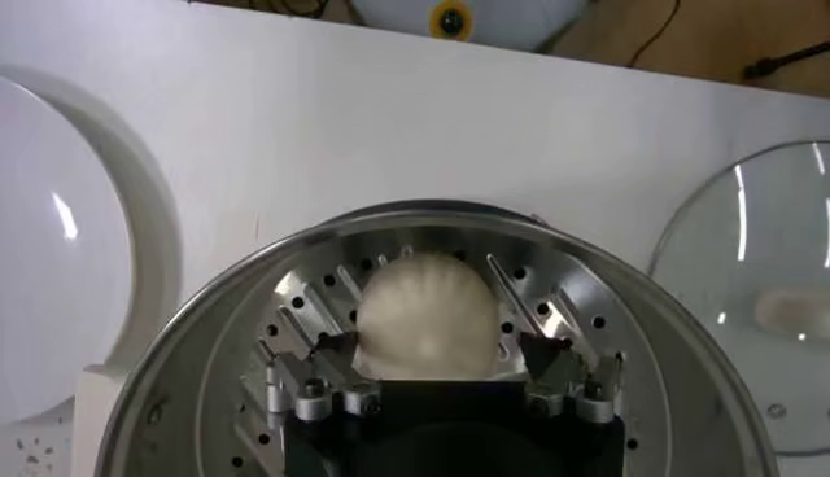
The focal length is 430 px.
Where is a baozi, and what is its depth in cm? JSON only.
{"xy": [428, 311], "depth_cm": 19.9}
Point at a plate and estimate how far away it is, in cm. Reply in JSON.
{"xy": [52, 259], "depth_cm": 38.8}
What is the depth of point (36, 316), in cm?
39.6
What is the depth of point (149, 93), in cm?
37.3
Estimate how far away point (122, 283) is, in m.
0.374
